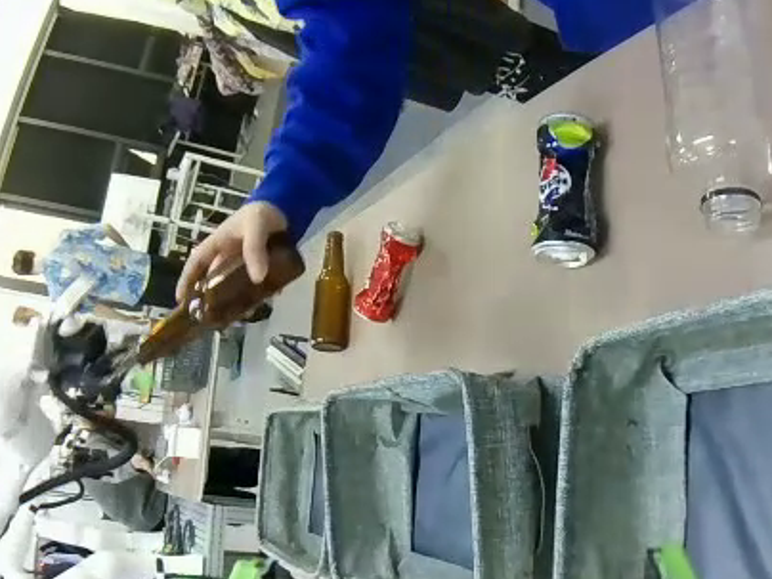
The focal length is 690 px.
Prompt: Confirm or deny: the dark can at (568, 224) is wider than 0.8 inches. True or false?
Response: True

